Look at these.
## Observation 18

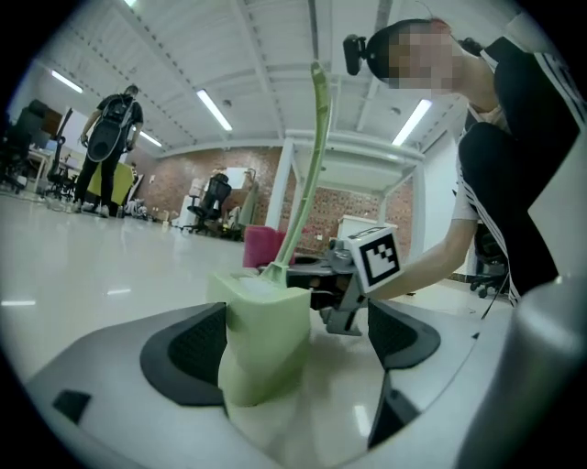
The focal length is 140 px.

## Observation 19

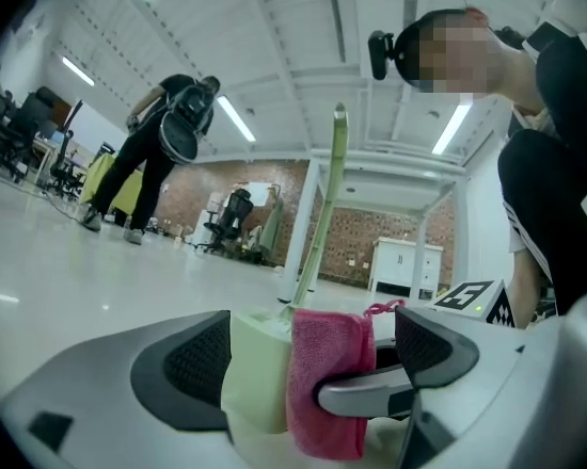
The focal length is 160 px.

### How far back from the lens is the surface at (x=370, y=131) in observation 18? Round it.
2.5 m.

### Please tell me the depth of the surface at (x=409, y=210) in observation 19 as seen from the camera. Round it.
1.0 m.

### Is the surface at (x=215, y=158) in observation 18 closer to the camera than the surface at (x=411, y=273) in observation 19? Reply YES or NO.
NO.

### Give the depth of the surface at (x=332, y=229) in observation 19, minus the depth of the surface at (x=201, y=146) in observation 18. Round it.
-0.5 m.

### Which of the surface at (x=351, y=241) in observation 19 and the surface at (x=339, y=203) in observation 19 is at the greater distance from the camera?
The surface at (x=351, y=241) in observation 19.

